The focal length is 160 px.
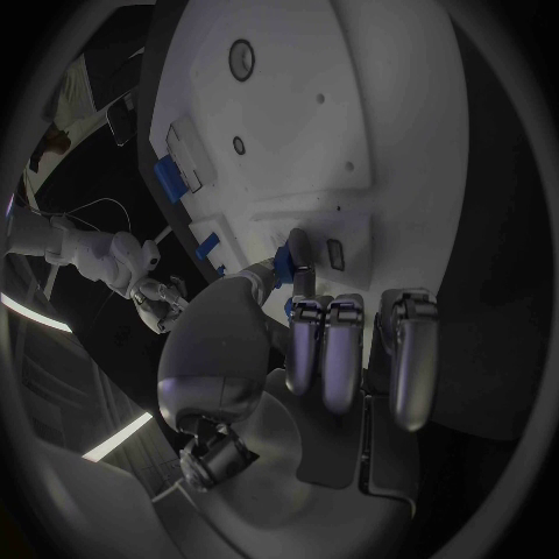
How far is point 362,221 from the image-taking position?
0.084 meters

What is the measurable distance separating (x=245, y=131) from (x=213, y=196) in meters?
0.114

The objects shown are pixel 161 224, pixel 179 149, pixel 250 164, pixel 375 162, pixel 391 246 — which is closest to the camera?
pixel 375 162

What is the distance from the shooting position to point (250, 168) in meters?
0.111

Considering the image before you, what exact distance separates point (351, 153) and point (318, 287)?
116 millimetres

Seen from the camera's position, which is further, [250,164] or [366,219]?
[250,164]

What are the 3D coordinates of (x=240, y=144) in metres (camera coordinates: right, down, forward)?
(-0.032, -0.083, 0.102)

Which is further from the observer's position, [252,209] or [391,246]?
[252,209]

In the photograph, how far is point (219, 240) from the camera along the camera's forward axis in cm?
22.6

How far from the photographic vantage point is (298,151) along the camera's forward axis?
0.081 meters

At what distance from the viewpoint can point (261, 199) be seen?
139 millimetres

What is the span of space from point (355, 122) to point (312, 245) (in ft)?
0.255

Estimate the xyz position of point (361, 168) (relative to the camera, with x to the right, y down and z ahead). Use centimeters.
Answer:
(4.0, -4.5, 6.6)

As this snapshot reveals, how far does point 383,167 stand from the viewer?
0.213 ft

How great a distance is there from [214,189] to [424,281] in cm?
22.3

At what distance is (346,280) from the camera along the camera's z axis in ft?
0.400

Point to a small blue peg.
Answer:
(283, 260)

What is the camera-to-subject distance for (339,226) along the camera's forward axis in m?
0.097
